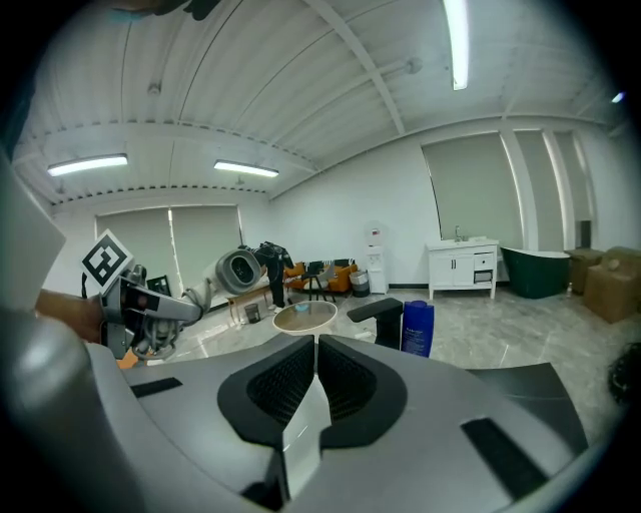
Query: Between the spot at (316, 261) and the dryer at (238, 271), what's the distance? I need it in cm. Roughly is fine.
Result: Roughly 322 centimeters
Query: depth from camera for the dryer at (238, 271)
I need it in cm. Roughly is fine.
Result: Roughly 21 centimeters
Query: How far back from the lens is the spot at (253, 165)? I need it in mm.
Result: Roughly 2041 millimeters
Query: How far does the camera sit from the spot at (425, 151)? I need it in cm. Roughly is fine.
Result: Roughly 184 centimeters
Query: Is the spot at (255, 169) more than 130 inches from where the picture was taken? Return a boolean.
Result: False
